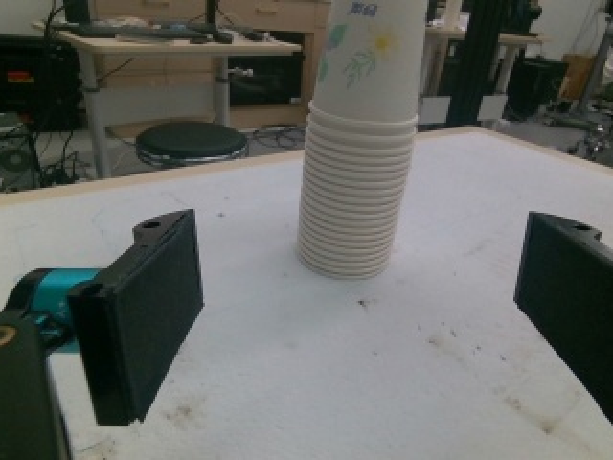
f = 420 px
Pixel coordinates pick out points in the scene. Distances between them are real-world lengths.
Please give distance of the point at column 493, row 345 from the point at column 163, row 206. 283mm
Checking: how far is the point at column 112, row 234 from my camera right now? 322mm
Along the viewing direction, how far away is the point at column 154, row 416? 190mm
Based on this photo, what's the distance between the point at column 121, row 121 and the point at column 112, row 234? 1629mm
